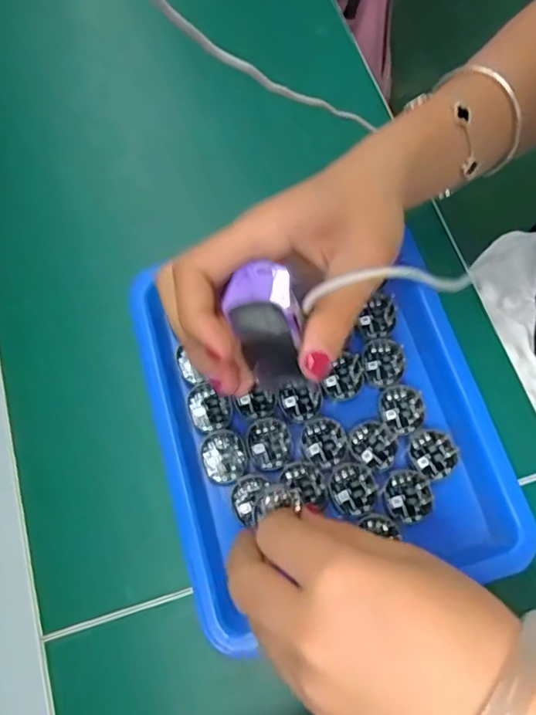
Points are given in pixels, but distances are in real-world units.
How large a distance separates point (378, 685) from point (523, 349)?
0.817 feet

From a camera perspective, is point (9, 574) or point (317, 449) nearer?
point (317, 449)

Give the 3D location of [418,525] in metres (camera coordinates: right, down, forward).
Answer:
(0.080, 0.089, 0.301)

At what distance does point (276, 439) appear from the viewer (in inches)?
12.57

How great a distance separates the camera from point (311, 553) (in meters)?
0.194

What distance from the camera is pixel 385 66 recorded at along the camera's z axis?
108.9 cm

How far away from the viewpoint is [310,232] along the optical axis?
9.08 inches

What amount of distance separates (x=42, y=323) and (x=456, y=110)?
386mm

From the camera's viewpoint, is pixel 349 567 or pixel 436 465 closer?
pixel 349 567

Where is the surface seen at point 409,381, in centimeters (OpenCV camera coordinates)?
(8.1, 1.4, 32.7)

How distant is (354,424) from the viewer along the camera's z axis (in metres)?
0.323

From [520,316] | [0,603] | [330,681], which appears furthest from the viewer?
[0,603]

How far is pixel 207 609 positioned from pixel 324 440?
0.350 feet

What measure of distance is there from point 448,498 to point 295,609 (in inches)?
5.84

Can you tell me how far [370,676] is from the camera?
17.2 centimetres

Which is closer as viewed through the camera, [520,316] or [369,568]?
[369,568]

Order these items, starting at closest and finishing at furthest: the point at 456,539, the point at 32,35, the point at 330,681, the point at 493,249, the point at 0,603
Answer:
the point at 330,681 < the point at 456,539 < the point at 493,249 < the point at 32,35 < the point at 0,603

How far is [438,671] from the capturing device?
17.0cm

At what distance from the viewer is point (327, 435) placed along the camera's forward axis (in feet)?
1.052

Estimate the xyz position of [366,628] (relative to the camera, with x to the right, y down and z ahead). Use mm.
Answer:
(30, 82, 174)

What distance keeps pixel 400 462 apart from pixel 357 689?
154mm

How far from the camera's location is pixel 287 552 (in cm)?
20.3

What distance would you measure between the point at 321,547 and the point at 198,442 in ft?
0.450
